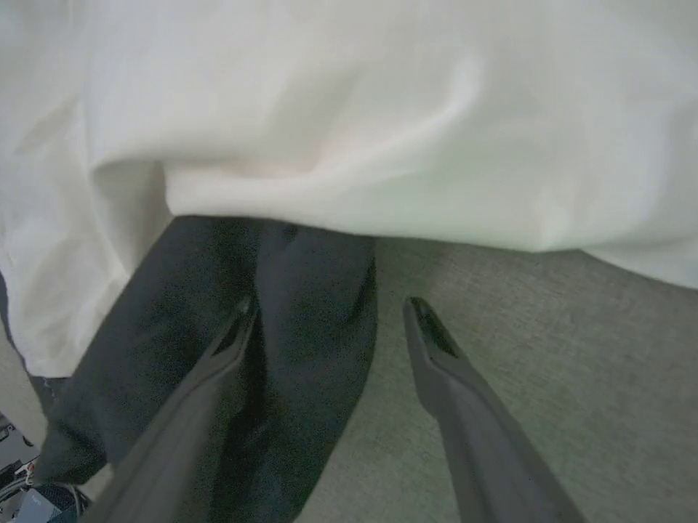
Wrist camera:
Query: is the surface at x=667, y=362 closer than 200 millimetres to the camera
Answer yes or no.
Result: Yes
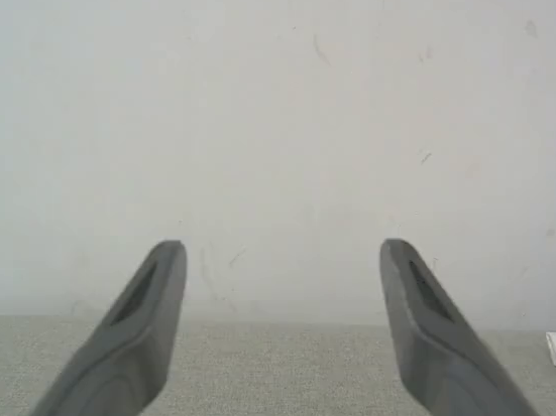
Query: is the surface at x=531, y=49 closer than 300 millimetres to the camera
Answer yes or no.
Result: No
